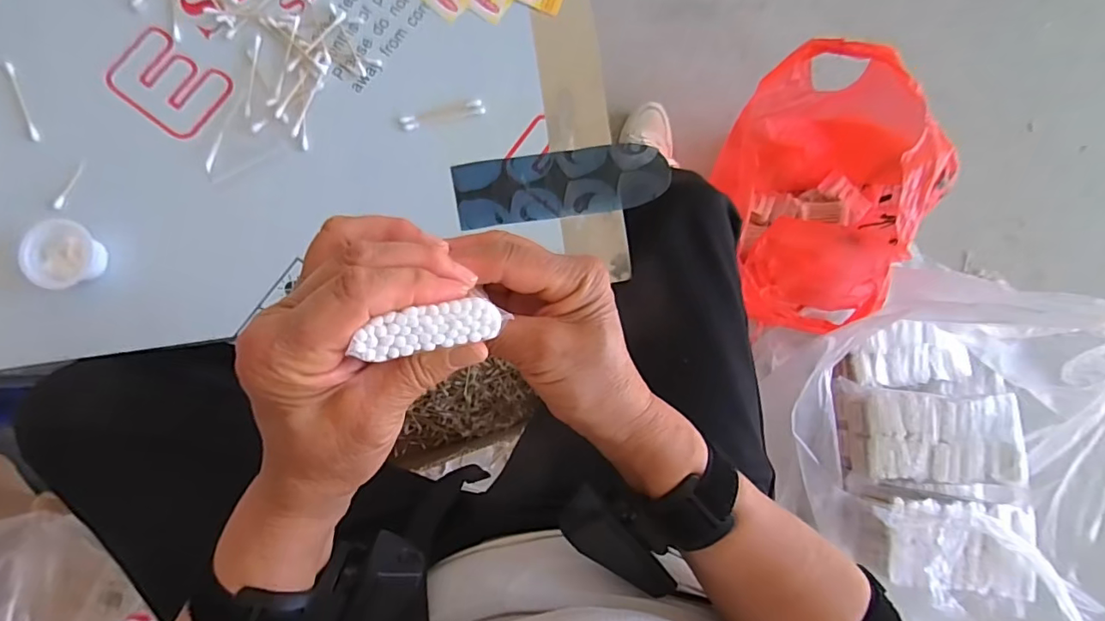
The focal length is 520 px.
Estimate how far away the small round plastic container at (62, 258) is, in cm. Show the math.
Endpoints: (17, 253), (108, 253)
True size: about 7.4 cm
Apparent size = 108 - 17 = 91 px
Depth = focal length * true size / apparent size = 520 * 7.4 / 91 = 42.3 cm
